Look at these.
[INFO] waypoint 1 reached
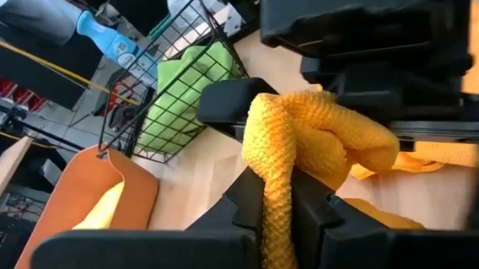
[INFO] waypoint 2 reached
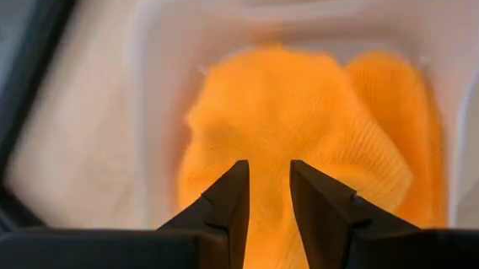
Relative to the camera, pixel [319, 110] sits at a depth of 15.3 centimeters.
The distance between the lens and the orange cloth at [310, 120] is 15.4 centimeters.
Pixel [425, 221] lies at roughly 15.8 centimeters from the camera.
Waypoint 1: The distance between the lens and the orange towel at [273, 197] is 7.9 centimeters.
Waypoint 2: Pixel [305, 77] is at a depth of 15.8 centimeters.
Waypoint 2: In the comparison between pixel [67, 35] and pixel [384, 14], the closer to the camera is pixel [384, 14].
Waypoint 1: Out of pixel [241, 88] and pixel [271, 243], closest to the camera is pixel [271, 243].
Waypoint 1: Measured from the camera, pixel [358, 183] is 28.0 centimeters away.
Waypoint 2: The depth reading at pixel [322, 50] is 17.5 centimeters.
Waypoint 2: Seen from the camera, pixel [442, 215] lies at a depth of 15.8 centimeters.
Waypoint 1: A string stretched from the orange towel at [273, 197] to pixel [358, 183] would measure 23.3 centimeters.
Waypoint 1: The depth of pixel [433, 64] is 9.8 centimeters.
